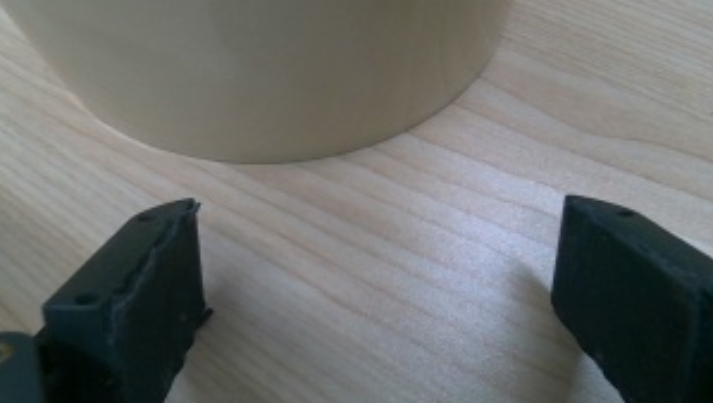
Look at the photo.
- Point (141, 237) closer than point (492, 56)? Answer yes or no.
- yes
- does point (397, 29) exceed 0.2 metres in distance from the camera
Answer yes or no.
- no
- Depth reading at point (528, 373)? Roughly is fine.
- 0.10 metres.
